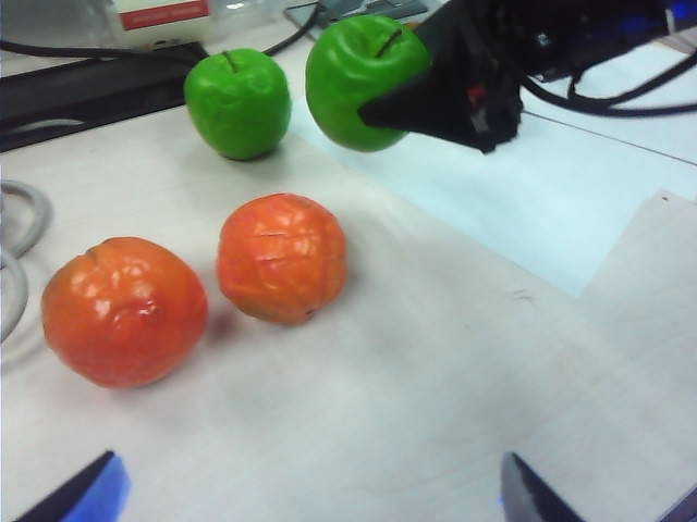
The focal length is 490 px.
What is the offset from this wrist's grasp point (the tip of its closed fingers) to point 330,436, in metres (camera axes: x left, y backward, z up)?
(0.005, -0.170, -0.055)

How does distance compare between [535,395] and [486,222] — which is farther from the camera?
[486,222]

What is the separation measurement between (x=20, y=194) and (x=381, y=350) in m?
0.289

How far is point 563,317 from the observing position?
1.062 ft

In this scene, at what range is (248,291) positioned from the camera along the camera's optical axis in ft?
0.857

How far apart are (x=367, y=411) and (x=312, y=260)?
3.55 inches

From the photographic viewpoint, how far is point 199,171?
392 millimetres

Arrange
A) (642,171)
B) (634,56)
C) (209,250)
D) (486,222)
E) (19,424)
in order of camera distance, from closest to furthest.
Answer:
(19,424) < (209,250) < (486,222) < (642,171) < (634,56)

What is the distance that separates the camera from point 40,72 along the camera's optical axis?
459 millimetres

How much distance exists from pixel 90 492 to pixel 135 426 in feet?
0.662

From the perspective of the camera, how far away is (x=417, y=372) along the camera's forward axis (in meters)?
0.292

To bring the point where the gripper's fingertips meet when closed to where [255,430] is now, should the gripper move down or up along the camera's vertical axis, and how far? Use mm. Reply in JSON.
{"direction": "down", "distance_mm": 52}

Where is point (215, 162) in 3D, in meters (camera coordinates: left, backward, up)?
(0.115, -0.400, 0.081)

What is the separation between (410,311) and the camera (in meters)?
0.319

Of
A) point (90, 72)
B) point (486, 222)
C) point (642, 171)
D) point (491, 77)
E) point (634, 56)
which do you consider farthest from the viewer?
point (634, 56)

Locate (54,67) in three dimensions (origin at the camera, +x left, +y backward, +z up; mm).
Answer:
(283, -464, 182)

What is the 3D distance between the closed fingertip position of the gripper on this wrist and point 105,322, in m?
0.168

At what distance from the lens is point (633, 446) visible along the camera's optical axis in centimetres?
27.2

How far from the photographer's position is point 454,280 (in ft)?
1.108

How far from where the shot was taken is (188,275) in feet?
0.844

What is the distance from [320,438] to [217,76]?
260 mm

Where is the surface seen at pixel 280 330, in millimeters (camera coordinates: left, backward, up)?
(48, -304, -42)

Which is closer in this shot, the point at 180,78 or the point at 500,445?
the point at 500,445

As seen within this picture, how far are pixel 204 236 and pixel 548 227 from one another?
254 mm

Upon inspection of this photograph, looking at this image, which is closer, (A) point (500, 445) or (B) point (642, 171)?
(A) point (500, 445)

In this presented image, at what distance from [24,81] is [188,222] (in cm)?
24.1

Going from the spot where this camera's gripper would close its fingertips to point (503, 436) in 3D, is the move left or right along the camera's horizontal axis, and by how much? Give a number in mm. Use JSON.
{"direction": "right", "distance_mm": 89}
